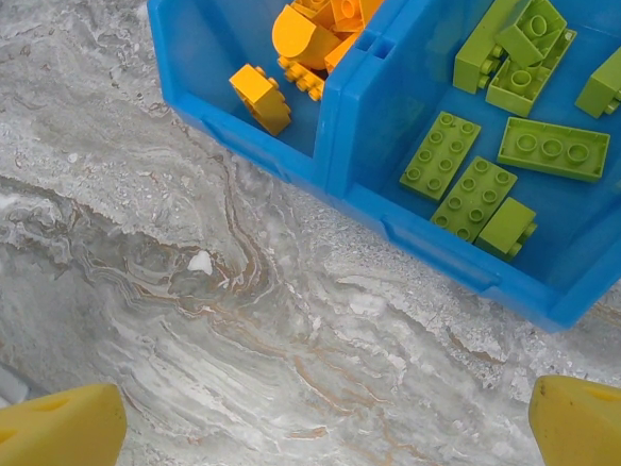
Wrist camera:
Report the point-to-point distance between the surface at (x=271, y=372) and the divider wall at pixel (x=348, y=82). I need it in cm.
19.4

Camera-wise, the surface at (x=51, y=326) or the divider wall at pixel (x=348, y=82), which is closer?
divider wall at pixel (x=348, y=82)

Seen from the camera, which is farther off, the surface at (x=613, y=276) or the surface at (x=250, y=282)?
surface at (x=250, y=282)

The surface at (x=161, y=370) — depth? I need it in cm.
30.6

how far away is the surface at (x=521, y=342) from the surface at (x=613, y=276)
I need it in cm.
9.7

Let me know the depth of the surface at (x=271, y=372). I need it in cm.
28.6

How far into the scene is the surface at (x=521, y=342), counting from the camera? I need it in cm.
25.4

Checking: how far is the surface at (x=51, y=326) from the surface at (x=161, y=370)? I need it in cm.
11.1

